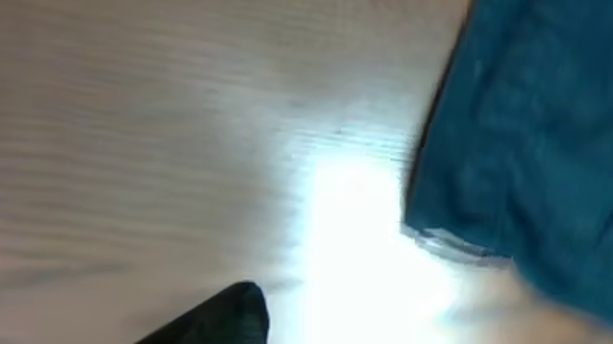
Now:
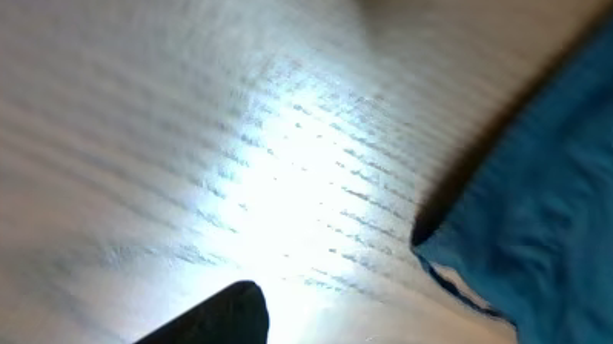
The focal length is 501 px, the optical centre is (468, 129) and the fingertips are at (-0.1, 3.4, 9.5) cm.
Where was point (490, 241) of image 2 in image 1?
[450, 202]
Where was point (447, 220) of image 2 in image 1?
[418, 194]
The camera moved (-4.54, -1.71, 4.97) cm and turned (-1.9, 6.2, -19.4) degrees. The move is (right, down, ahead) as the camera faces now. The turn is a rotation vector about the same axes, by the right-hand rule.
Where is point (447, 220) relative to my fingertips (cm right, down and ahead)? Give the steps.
Match in image 1: (418, 194)
Lens distortion: small
With the camera's turn undone = (418, 194) rotated by (1.9, -6.2, 19.4) degrees = (347, 149)
Parallax in x = 347 − 447 = -100 px
Pixels from centre = 347 − 468 = -121 px
Depth = (focal length × move right − pixels from centre × move ahead) / parallax = (501 × (-4.54) − (-121) × 4.97) / (-100) = (-2274.54 − (-601.37)) / (-100) = -1673.17 / (-100) = 16.7 cm
Right of the camera = (x − centre x) × depth / focal length = (447 − 468) × 16.7 / 501 = -0.7 cm
Down from the camera = (y − centre y) × depth / focal length = (220 − 129) × 16.7 / 501 = 3.0 cm
Offset = (right, down, depth) − fingertips = (-0.7, 3.0, 16.7) − (-0.1, 3.4, 9.5) = (-0.6, -0.4, 7.2) cm
Between the fingers? no
